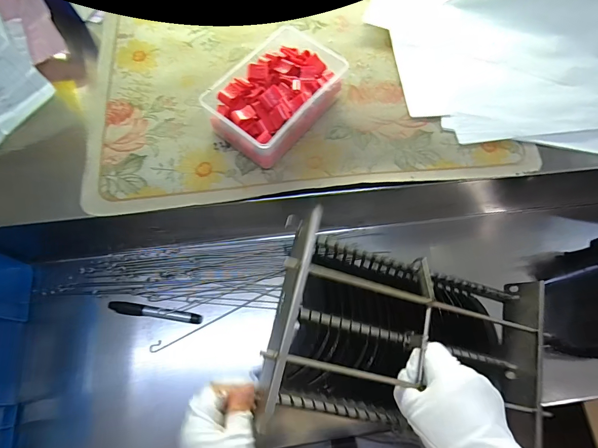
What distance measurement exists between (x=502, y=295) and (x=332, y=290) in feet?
0.750

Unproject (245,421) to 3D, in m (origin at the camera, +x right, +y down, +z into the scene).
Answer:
(-0.049, 0.178, 0.298)

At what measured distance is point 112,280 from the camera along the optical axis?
1.707ft

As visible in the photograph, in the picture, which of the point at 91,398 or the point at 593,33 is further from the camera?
the point at 91,398

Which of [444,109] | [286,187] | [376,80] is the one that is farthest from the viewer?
[444,109]

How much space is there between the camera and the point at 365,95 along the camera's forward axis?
491 mm

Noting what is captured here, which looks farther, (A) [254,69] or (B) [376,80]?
(B) [376,80]

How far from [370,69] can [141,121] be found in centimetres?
34.7

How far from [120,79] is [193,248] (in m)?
0.275

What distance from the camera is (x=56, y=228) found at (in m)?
0.498

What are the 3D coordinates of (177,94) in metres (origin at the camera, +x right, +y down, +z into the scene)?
(-0.176, -0.189, 0.481)

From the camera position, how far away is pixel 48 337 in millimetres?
542

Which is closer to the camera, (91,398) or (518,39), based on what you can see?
(518,39)

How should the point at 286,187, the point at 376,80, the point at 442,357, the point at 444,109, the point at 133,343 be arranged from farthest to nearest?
the point at 133,343 → the point at 444,109 → the point at 376,80 → the point at 286,187 → the point at 442,357

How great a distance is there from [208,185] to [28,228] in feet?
0.924

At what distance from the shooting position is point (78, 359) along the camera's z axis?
0.590 m

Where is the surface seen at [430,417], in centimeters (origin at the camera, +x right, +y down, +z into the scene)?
(12.0, 17.8, 30.3)

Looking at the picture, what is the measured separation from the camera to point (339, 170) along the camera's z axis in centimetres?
44.1

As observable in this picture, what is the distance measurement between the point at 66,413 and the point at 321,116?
2.111ft

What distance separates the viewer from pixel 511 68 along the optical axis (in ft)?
1.760

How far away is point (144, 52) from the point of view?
0.511m

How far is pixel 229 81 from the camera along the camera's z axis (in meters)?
0.431

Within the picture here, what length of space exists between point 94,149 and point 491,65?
24.66 inches
